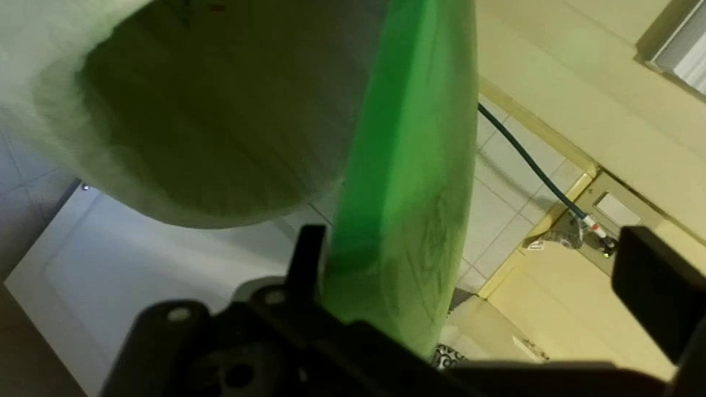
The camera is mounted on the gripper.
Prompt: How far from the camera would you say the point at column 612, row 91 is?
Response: Depth: 84.9 centimetres.

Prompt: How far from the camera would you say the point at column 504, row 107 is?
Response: Depth: 78.2 centimetres.

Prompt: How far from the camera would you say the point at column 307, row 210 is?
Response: Depth: 41.7 centimetres.

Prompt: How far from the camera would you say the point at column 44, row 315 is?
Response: Depth: 48.8 centimetres.

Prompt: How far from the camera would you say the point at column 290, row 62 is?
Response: Depth: 34.7 centimetres.

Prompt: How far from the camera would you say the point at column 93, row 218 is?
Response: Depth: 48.3 centimetres.

